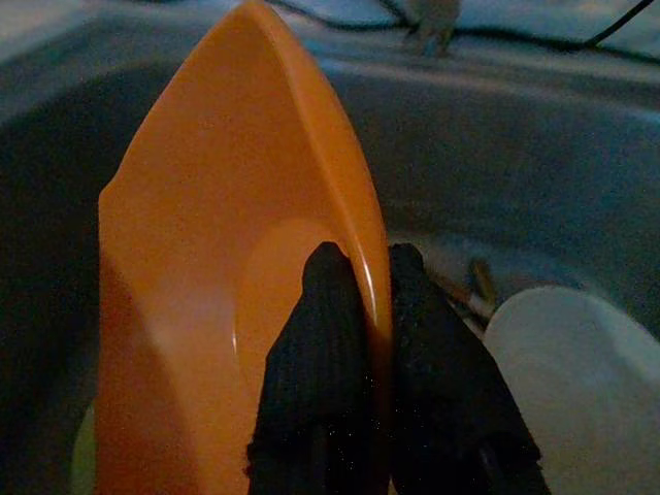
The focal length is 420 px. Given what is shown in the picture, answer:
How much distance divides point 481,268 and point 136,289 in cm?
29.8

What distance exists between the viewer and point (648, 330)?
312 mm

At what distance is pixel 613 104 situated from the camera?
0.984ft

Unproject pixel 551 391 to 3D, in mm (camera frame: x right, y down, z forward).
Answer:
(153, 105, 279)

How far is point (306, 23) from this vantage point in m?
0.348

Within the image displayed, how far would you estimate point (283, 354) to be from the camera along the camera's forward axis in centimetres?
6.3

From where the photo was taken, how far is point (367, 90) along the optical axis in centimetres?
30.9

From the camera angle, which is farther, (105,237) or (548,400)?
(548,400)

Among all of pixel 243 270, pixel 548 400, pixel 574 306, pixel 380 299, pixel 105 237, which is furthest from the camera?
pixel 574 306

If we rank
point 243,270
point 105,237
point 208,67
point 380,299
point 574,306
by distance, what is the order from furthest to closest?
point 574,306
point 105,237
point 243,270
point 208,67
point 380,299

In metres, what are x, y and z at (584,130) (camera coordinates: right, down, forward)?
(0.193, -0.081, 0.308)

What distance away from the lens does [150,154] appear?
0.624 ft

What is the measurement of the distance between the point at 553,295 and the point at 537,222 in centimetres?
6.8

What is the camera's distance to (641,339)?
0.307m

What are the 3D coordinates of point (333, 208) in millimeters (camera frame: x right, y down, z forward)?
(1, -6, 79)

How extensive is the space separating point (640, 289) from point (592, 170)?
101mm

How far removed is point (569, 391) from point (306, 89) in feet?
0.953

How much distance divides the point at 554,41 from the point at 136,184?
363mm

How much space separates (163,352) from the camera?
8.08 inches

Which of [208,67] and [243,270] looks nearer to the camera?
[208,67]

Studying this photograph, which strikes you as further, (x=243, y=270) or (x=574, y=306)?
(x=574, y=306)

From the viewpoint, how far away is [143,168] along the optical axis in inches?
7.76

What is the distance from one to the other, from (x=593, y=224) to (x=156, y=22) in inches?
15.23
